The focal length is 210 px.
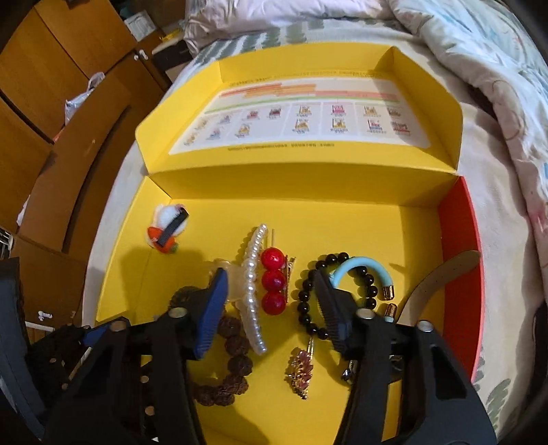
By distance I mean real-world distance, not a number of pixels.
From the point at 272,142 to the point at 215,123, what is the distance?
102mm

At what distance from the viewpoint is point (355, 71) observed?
0.855 feet

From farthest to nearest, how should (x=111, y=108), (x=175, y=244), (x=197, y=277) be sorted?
1. (x=111, y=108)
2. (x=175, y=244)
3. (x=197, y=277)

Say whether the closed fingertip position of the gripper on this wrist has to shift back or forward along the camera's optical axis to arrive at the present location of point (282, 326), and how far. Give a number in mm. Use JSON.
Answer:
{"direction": "forward", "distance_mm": 27}

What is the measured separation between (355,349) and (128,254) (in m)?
0.239

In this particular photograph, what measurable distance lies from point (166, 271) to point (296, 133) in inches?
7.86

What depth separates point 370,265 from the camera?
14.7cm

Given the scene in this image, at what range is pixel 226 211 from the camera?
0.228 metres

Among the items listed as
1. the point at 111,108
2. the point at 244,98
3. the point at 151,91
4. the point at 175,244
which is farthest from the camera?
the point at 151,91

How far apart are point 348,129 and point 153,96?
1.506m

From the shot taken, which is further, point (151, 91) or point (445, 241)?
point (151, 91)

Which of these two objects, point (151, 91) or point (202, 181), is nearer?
point (202, 181)

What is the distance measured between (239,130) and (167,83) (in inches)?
58.67

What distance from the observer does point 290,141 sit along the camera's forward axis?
7.12 inches

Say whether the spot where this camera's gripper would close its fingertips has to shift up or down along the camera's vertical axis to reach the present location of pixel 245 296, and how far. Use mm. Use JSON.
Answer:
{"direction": "down", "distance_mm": 20}

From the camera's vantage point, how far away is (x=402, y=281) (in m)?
0.145

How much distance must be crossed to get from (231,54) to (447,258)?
0.590 m

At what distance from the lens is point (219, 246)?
20.9cm

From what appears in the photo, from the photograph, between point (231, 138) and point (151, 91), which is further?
point (151, 91)

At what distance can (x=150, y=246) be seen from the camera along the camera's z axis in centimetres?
23.5

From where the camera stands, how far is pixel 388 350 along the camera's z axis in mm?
52

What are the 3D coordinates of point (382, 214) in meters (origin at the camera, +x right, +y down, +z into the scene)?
(0.104, -0.005, 0.177)

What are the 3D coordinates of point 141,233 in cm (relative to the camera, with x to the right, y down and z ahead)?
(-15.4, 1.6, 22.1)

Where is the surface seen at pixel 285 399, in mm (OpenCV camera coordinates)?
(12, 144, 125)

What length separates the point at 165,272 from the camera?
21.4cm

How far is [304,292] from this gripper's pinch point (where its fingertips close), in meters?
0.043

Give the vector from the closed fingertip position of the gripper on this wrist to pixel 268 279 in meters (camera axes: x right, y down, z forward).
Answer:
(-0.002, 0.009, 0.031)
